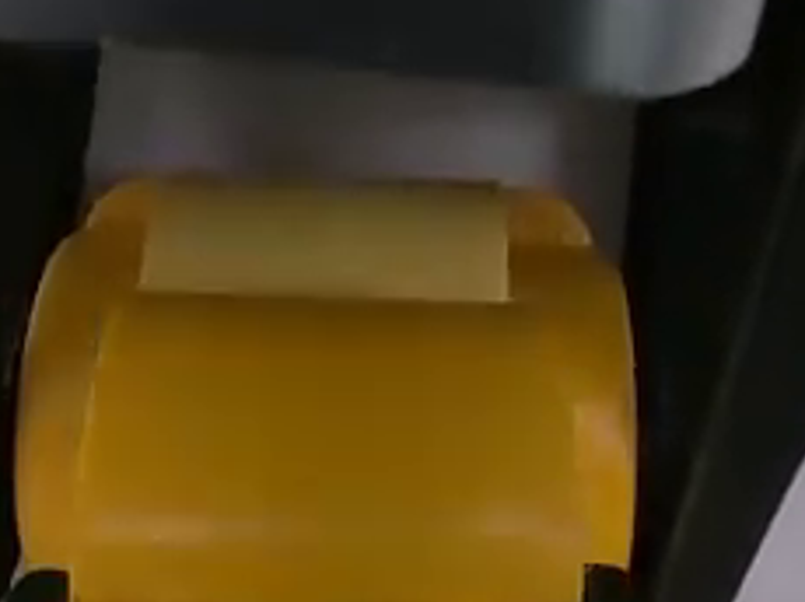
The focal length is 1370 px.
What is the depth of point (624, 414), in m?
0.099
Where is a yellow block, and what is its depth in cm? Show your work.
Position in the image: (327, 474)
Edges: (71, 584), (579, 584)
Apparent span = 579 - 71 = 508 px
True span ~ 3.1 cm
Distance from the camera = focal length * true span / apparent span = 1370 * 3.1 / 508 = 8.4 cm
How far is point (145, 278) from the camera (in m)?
0.109
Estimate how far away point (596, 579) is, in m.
0.087
